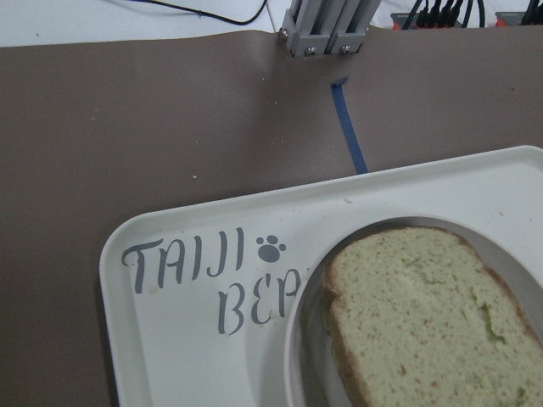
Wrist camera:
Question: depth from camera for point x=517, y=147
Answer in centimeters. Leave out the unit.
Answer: 34.5

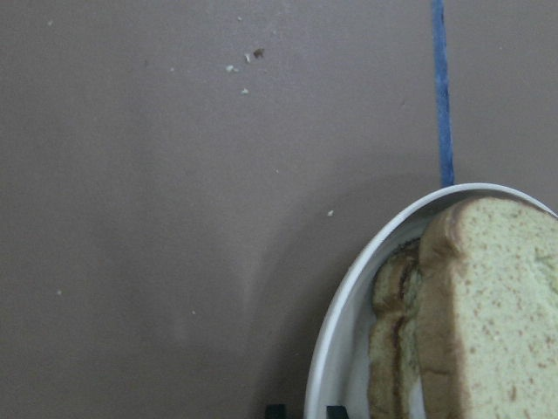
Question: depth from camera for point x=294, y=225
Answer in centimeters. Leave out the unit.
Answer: 17.9

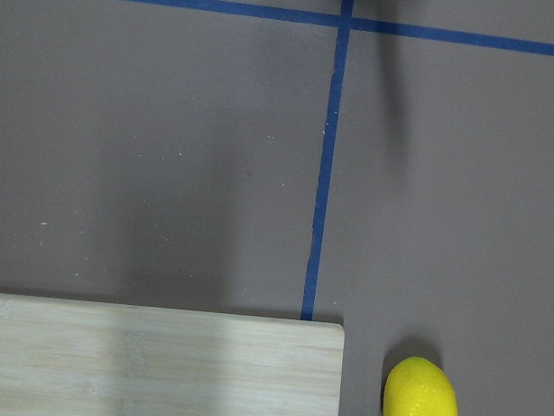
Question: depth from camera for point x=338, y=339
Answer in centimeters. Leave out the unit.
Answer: 34.4

